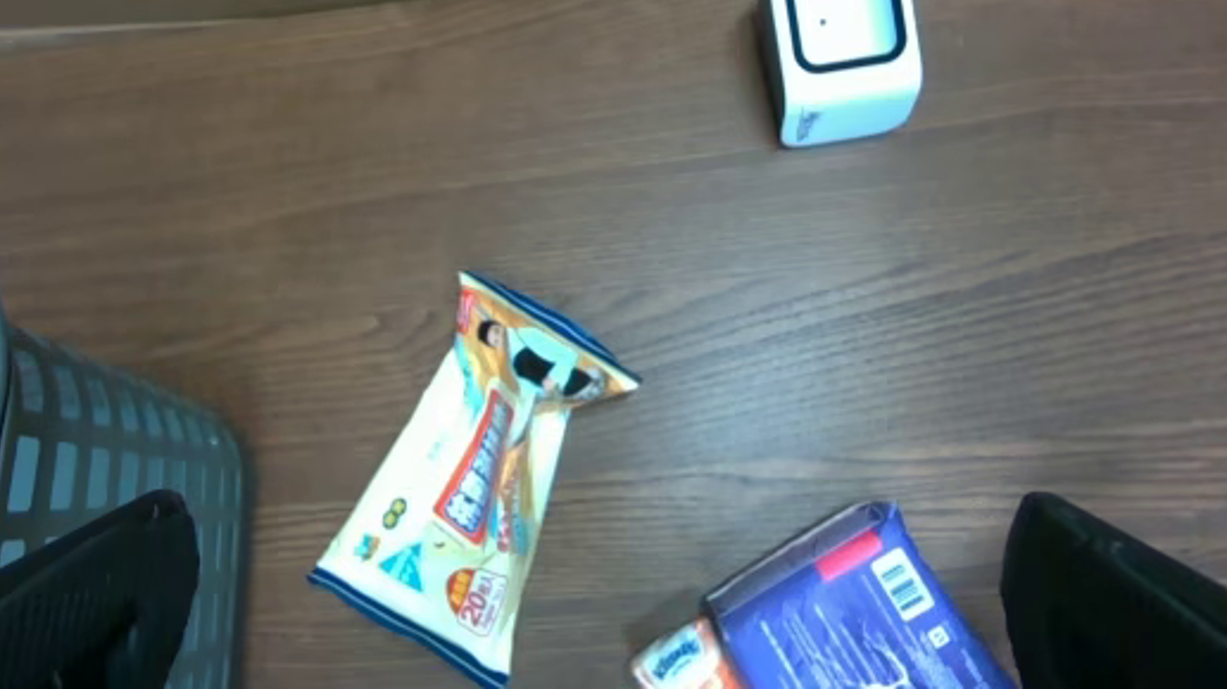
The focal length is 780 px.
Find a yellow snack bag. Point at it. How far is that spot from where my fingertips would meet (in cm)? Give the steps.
Where the fingertips would meet: pixel (578, 536), depth ≈ 9.5 cm
Yellow snack bag: pixel (426, 559), depth ≈ 46.2 cm
Ahead = object depth − fingertip depth = 46.2 − 9.5 = 36.7 cm
Right of the fingertips ≈ -9.4 cm
Down from the fingertips ≈ 14.4 cm
Total distance = √(ahead² + right² + down²) = √(36.7² + (-9.4)² + 14.4²) = 40.5 cm
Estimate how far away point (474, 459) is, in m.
0.478
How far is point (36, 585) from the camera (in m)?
0.070
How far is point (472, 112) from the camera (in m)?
0.584
